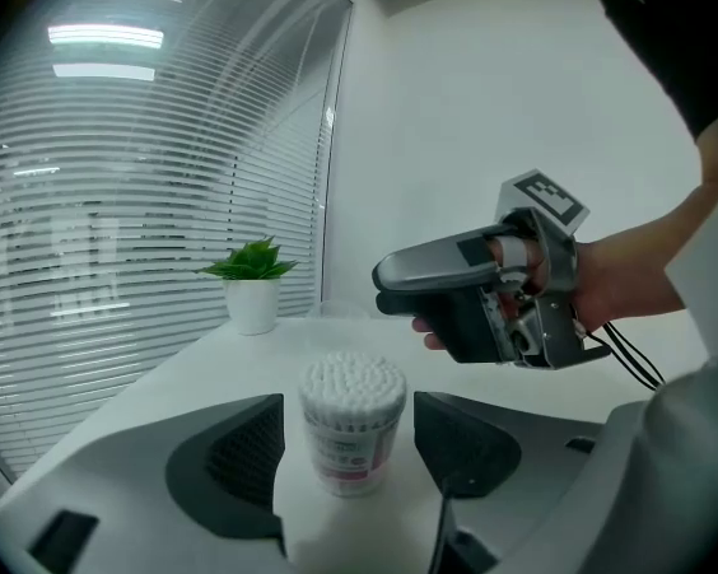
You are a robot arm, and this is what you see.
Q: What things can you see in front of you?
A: I can see a tub of cotton swabs, a potted plant, window blinds, a white table, and a person's hand holding a gripper device.
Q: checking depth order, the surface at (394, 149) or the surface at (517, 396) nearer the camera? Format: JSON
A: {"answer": "surface at (517, 396)"}
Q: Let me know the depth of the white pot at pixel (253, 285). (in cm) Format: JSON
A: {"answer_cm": 28.0}
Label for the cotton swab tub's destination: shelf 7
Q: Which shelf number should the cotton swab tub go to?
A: Shelf 7
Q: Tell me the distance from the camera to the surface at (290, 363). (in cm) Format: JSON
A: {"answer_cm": 23.3}
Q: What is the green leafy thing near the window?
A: A potted plant
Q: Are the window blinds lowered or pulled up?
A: Lowered
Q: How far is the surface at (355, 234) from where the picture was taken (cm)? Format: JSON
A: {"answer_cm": 64.6}
